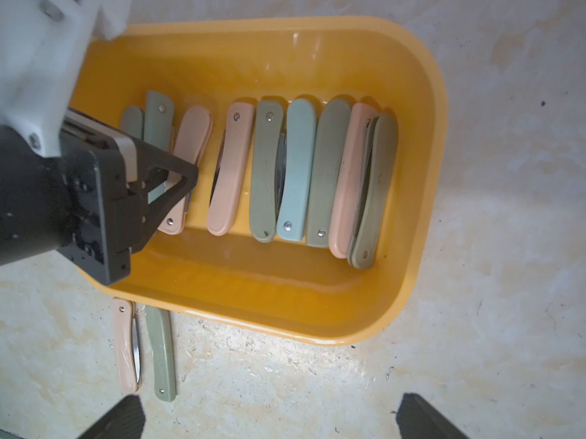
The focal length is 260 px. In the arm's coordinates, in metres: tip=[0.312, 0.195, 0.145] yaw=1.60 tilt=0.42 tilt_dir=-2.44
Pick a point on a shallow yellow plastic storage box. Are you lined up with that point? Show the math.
Shallow yellow plastic storage box: pixel (279, 288)
Spot straight below the gripper: (315, 291)
Error right in the picture ≈ -0.029 m
Error up in the picture ≈ 0.000 m
Picture right, in the arm's axes = (cos(yaw), sin(yaw)) = (cos(1.60), sin(1.60)) = (-0.029, 1.000)
Picture up, in the arm's axes = (-sin(yaw), cos(yaw)) = (-1.000, -0.029)
Move = error right · picture right + error up · picture up = -0.029 · (-0.029, 1.000) + 0.000 · (-1.000, -0.029) = (0.001, -0.029) m
Goal = tip + move = (0.312, 0.195) + (0.001, -0.029) = (0.313, 0.166) m
Distance to move = √(0.001² + (-0.029)²) = 0.029 m
Lined up (within 0.02 m)? 0.029 ≥ 0.02, so no
